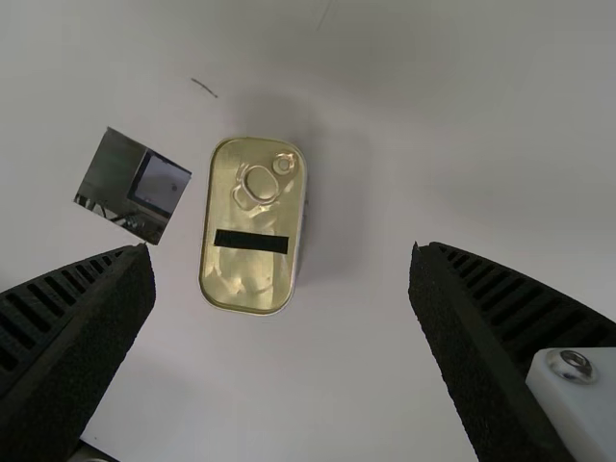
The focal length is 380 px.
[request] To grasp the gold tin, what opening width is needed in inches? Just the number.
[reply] 2
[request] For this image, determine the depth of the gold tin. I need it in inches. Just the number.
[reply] 9
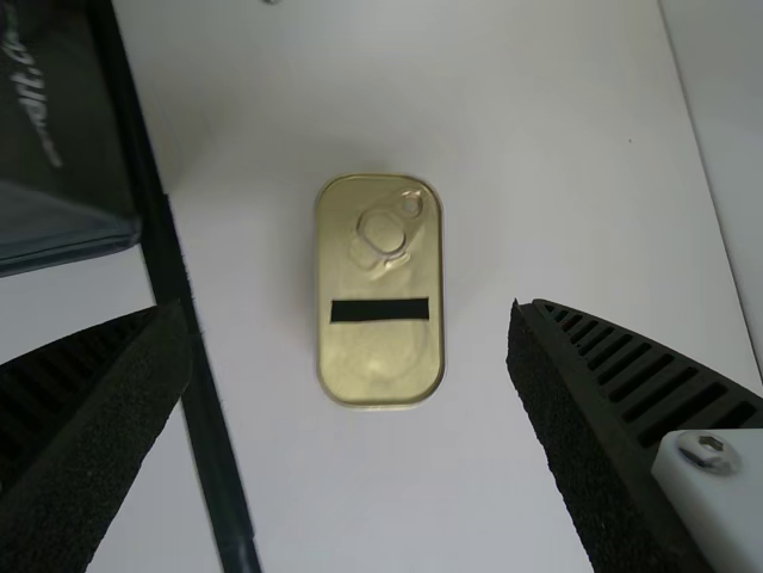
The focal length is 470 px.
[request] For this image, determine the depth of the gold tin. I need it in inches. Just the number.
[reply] 8
